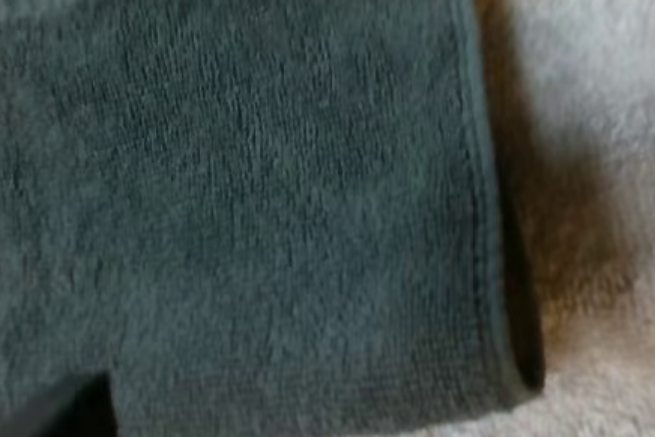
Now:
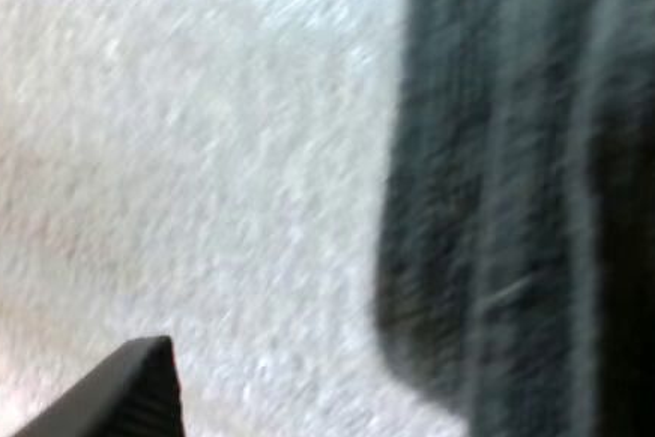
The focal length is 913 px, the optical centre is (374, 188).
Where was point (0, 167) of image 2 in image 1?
out of view
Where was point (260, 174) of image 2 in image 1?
out of view
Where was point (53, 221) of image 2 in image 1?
out of view
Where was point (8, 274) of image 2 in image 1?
out of view
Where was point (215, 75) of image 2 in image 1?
out of view
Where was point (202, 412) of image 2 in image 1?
out of view
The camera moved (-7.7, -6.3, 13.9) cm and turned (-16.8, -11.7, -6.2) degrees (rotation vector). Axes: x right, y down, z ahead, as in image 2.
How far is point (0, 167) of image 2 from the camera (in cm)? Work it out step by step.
Match in image 1: out of view, so can't triangulate
Depth by eye ~ 27.8 cm
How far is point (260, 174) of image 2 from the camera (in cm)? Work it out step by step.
Match in image 1: out of view, so can't triangulate
Depth by eye ~ 20.9 cm
